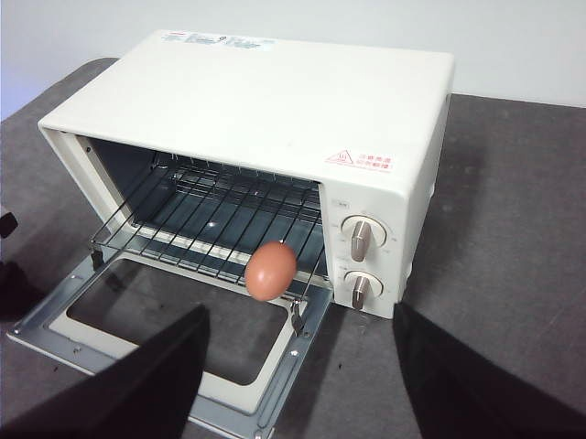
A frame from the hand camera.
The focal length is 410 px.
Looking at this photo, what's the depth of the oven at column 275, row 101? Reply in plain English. The z-distance from the camera to the oven at column 275, row 101 is 373 mm.
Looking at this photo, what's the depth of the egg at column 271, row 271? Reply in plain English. The z-distance from the camera to the egg at column 271, row 271 is 361 mm.
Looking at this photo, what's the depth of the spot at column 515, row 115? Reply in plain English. The z-distance from the camera to the spot at column 515, row 115 is 653 mm.
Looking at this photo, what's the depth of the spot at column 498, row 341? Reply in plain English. The z-distance from the camera to the spot at column 498, row 341 is 411 mm.
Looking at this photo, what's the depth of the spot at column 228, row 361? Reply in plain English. The z-distance from the camera to the spot at column 228, row 361 is 427 mm.
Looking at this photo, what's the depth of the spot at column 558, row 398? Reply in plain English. The z-distance from the camera to the spot at column 558, row 398 is 370 mm.
